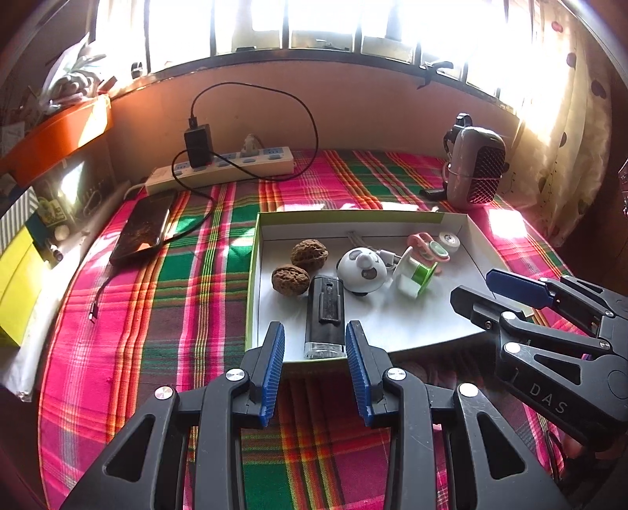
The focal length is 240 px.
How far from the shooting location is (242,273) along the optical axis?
21.7 cm

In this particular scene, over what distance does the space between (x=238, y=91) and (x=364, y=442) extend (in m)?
0.53

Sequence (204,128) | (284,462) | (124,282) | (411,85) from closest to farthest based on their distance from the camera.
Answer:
1. (284,462)
2. (124,282)
3. (204,128)
4. (411,85)

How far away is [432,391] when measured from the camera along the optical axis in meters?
0.07

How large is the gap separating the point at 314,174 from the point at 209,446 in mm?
385

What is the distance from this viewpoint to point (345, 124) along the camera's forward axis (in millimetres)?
437

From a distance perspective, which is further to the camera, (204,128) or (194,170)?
(194,170)

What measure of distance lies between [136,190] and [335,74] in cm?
43.5

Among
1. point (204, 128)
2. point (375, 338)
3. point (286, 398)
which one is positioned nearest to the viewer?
point (286, 398)

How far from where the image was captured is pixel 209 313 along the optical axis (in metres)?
0.19

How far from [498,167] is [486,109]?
12.99 inches

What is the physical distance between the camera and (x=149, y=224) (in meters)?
0.25

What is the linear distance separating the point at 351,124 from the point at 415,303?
1.333 ft

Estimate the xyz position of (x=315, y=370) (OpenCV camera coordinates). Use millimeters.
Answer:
(1, 64, 139)

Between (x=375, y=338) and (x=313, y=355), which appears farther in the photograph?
(x=375, y=338)

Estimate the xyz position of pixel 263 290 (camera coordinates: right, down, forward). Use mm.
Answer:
(-43, 20, 202)

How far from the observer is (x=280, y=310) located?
18.9 cm

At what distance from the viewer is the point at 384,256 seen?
0.717 feet

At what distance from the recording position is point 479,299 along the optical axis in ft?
0.39

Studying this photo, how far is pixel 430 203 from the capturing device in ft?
1.08

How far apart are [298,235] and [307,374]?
0.14 m

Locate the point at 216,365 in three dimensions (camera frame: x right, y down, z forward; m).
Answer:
(-0.071, 0.072, 0.156)

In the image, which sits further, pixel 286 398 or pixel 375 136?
pixel 375 136
